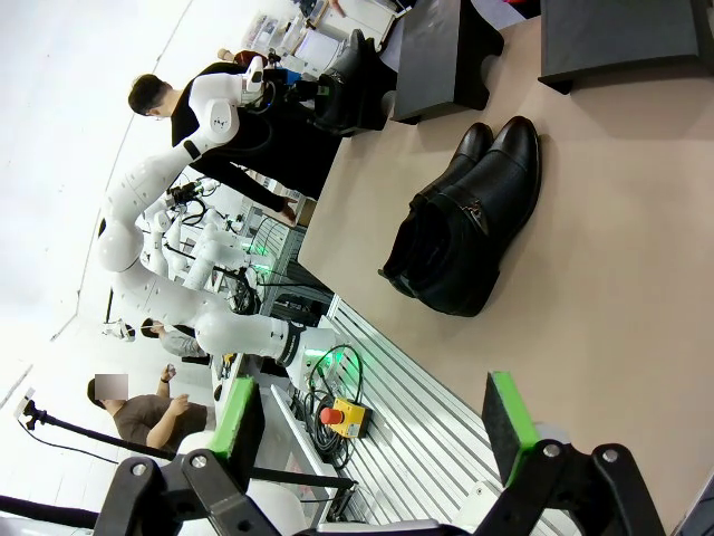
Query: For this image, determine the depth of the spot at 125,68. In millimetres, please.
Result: 3592 millimetres, roughly.
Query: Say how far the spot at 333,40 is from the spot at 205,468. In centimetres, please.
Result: That's roughly 452.7 centimetres.
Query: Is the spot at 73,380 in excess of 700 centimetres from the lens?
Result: no
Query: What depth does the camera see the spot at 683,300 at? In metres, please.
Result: The depth is 0.262 metres.
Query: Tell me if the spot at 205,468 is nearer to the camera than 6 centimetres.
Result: no
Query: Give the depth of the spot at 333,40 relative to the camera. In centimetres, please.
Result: It's roughly 381.0 centimetres from the lens.
